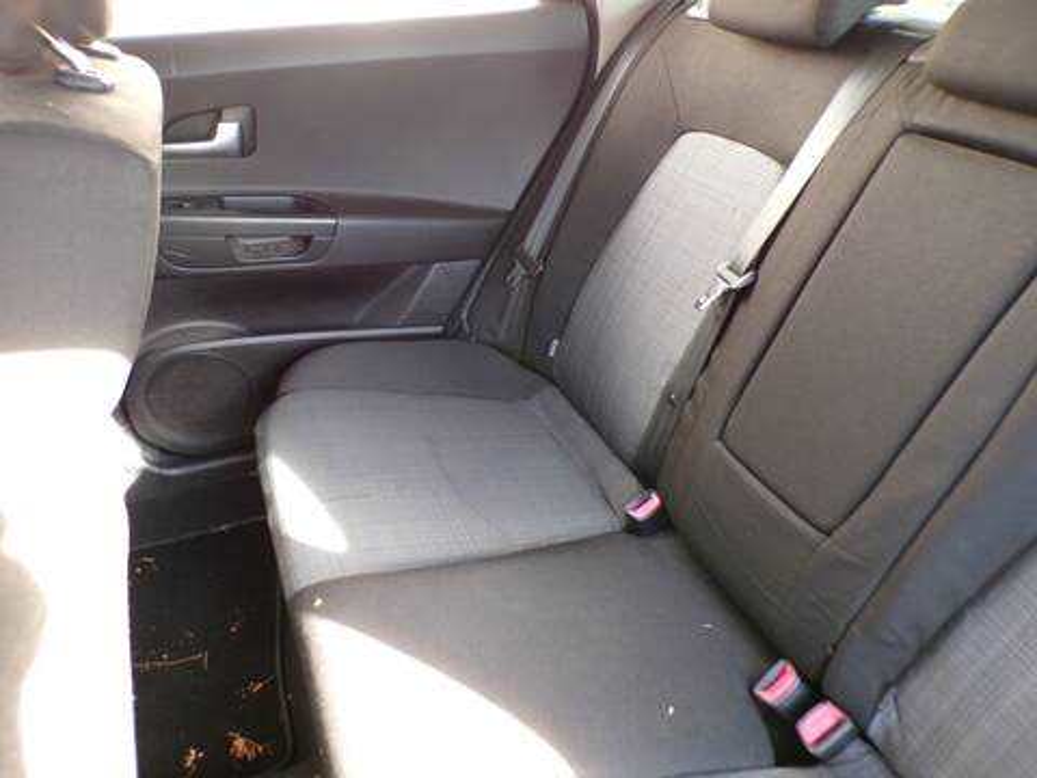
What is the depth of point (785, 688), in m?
0.762
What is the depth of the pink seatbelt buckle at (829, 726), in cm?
72.9
